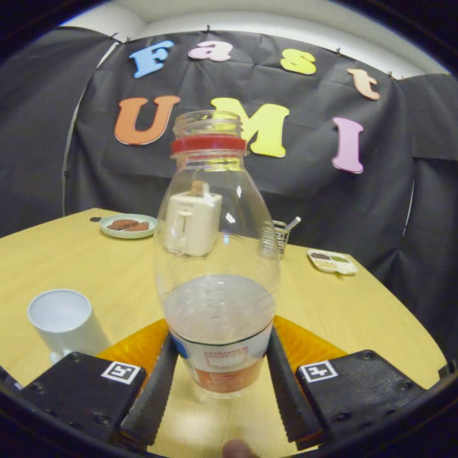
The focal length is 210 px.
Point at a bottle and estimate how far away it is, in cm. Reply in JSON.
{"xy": [217, 266], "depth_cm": 8.6}
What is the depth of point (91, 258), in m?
0.417
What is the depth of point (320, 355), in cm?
8.1
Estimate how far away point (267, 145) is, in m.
0.770
